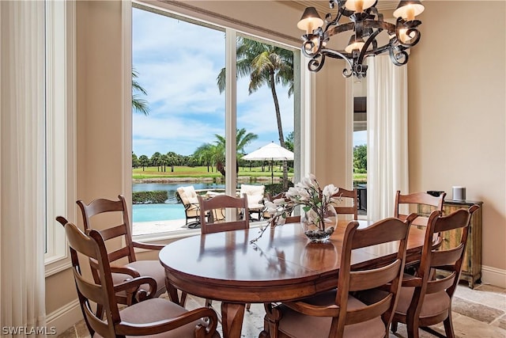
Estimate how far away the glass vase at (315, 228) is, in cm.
210.4
